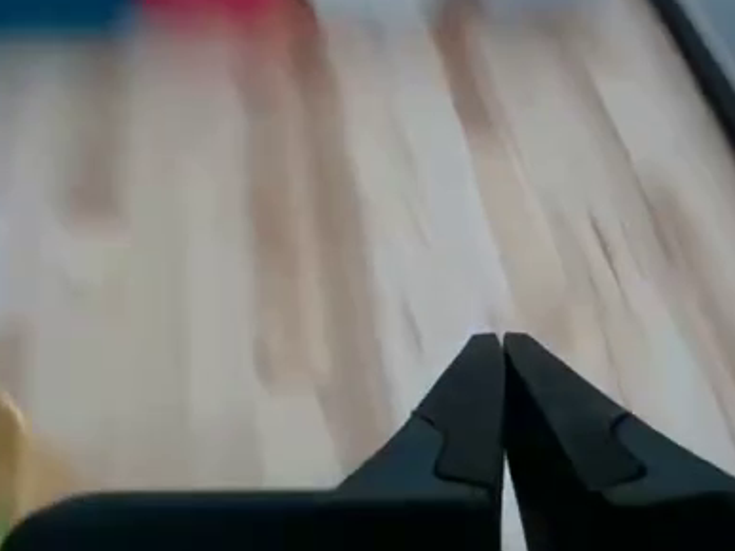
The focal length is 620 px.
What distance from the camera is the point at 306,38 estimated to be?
0.54 m

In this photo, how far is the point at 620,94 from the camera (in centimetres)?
50.1

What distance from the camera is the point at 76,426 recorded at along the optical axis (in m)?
0.39

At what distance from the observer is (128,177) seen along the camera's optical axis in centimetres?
47.0

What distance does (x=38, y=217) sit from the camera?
0.46 meters

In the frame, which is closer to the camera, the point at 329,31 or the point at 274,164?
the point at 274,164

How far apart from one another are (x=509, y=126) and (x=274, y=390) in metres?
0.27

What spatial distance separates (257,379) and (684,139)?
0.38 meters

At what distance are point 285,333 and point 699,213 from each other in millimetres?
317

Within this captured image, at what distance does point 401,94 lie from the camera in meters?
0.50

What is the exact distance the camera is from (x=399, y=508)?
36mm

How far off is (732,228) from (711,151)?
0.247ft

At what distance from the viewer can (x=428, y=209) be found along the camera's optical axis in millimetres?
451

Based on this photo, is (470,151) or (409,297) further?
(470,151)

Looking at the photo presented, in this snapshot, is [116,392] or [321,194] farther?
[321,194]

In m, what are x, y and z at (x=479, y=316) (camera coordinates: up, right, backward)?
(-0.027, 0.076, -0.410)

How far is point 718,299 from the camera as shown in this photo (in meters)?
0.41

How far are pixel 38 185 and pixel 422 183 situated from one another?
0.27m

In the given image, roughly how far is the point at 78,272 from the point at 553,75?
0.40 metres

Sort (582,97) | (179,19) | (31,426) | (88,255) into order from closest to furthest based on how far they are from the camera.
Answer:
1. (31,426)
2. (88,255)
3. (582,97)
4. (179,19)

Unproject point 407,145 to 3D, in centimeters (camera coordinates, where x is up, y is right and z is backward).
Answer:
(10.1, 3.2, -47.9)

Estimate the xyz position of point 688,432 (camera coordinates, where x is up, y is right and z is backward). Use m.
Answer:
(-0.098, 0.201, -0.368)

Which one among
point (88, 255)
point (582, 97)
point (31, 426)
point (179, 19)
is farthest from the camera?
point (179, 19)
